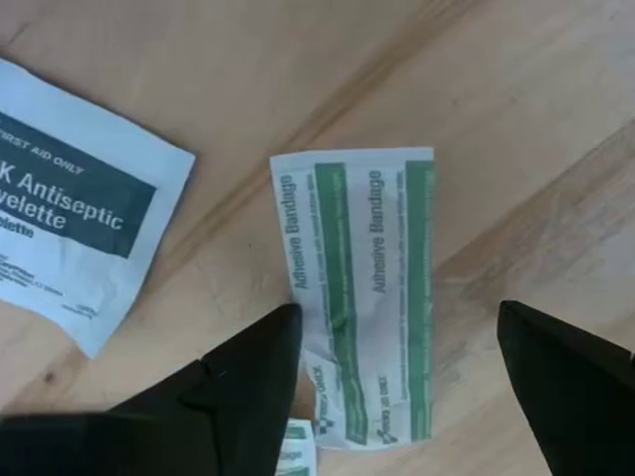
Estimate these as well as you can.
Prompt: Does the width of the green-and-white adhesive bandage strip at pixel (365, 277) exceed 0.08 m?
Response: Nope

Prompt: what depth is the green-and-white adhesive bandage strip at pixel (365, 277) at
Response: About 10.1 cm

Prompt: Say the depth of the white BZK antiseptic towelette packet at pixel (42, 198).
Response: About 8.8 cm

